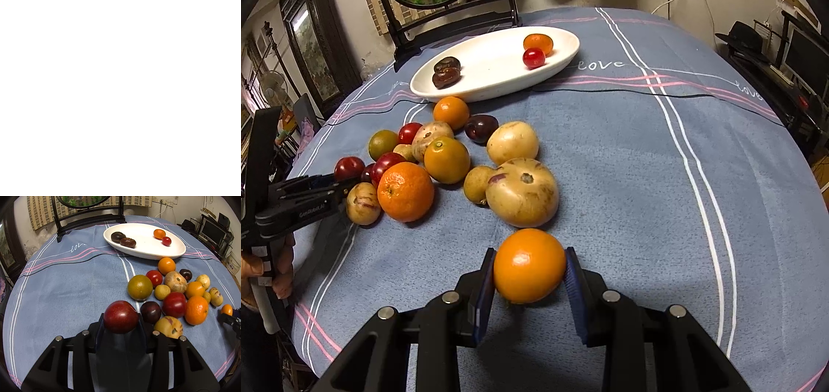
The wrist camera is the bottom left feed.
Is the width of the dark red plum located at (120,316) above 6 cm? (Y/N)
N
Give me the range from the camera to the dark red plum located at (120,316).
9.3 cm
